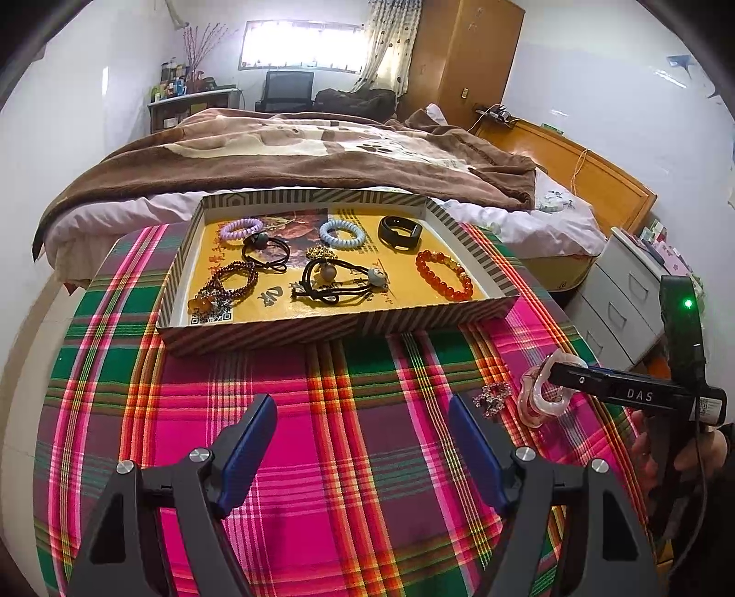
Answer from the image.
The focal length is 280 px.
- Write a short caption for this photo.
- A box of bracelets and hair ties on a bright plaid cloth in a bedroom.
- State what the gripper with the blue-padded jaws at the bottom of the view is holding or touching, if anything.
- Nothing; its jaws are open and empty.
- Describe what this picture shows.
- In a bedroom, a shallow striped box holding bracelets and hair ties sits on a colorful plaid cloth in front of a bed with a brown blanket, while a hand at the right holds a black device labeled DAS near a few more accessories.
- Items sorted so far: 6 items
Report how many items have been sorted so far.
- 6 items
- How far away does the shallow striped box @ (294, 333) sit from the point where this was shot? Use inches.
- 7.8 in
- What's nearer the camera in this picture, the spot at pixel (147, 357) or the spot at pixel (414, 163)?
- the spot at pixel (147, 357)
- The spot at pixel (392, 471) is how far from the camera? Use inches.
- 6.3 in
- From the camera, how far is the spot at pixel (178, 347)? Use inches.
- 6.8 in
